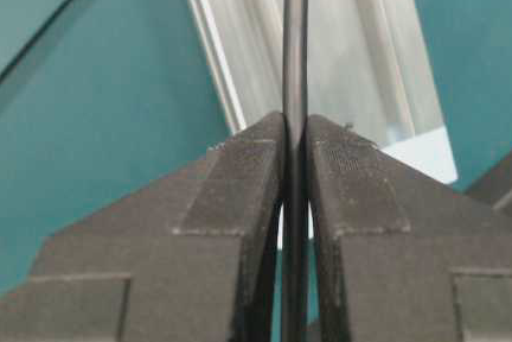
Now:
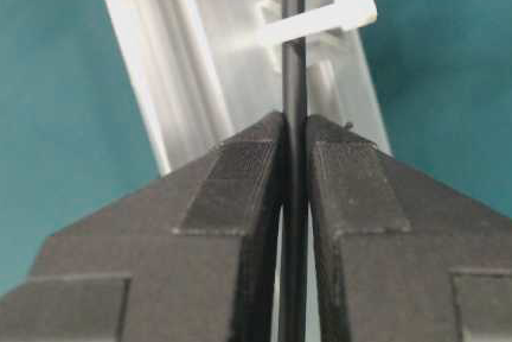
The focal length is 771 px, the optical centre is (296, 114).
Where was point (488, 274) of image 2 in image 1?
on the gripper
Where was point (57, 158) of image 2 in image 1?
out of view
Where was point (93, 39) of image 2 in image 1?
out of view
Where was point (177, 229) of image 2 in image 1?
on the gripper
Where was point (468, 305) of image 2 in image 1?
on the gripper
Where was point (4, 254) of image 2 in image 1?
out of view
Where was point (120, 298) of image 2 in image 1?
on the gripper
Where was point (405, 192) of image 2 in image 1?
on the gripper
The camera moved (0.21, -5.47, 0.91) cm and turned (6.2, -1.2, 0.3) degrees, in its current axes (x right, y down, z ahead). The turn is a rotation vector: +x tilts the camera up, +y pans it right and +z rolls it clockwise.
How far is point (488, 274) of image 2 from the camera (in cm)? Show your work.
In image 1: it moves with the camera, so can't triangulate
Depth ~ 7.6 cm
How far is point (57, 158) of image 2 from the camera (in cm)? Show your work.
In image 1: out of view, so can't triangulate
Depth ~ 21.6 cm
